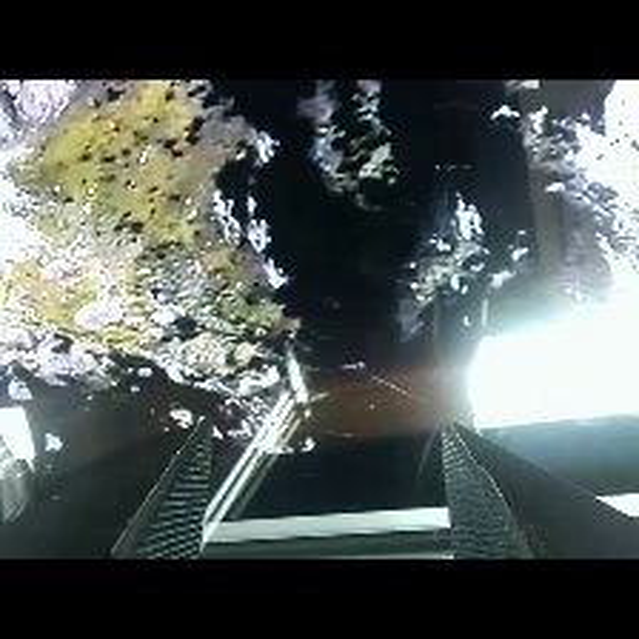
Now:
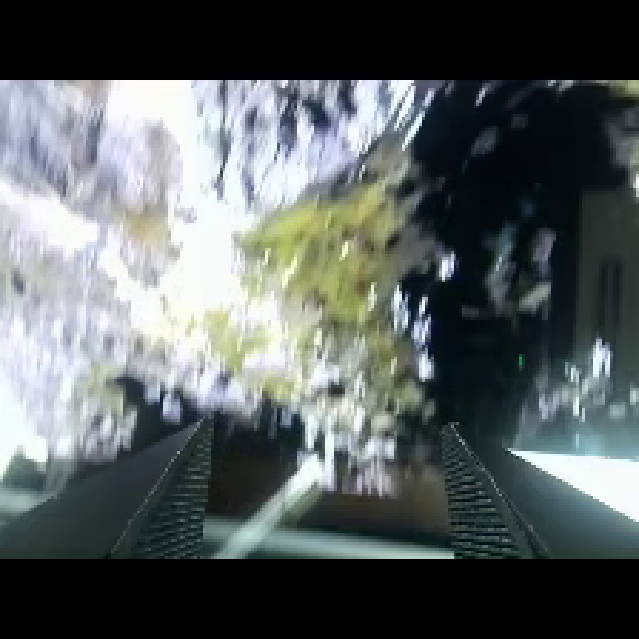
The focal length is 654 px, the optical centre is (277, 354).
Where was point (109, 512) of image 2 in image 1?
on the gripper
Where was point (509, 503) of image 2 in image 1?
on the gripper
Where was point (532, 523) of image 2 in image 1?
on the gripper
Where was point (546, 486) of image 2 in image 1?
on the gripper
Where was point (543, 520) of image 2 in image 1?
on the gripper
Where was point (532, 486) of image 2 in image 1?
on the gripper
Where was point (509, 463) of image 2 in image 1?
on the gripper
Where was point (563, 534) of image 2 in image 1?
on the gripper
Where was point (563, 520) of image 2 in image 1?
on the gripper
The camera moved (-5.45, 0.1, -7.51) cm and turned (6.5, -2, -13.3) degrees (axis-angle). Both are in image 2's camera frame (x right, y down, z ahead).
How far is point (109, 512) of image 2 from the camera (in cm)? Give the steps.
In image 1: it moves with the camera, so can't triangulate
Depth by eye ≈ 12.6 cm
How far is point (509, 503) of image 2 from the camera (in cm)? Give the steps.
In image 1: it moves with the camera, so can't triangulate
Depth by eye ≈ 14.0 cm
